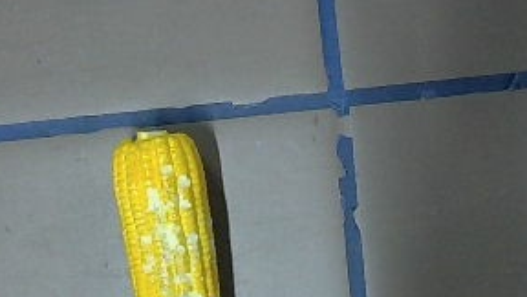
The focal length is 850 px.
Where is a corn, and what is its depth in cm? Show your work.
Location: (160, 189)
Endpoints: (133, 292), (216, 278)
Size in pixels = sqrt((216 - 133)^2 + (292 - 278)^2) = 84 px
True size: about 4.7 cm
Depth = focal length * true size / size in pixels = 850 * 4.7 / 84 = 47.6 cm
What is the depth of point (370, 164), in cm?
50.4
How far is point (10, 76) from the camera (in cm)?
50.0
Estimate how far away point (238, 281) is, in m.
0.516
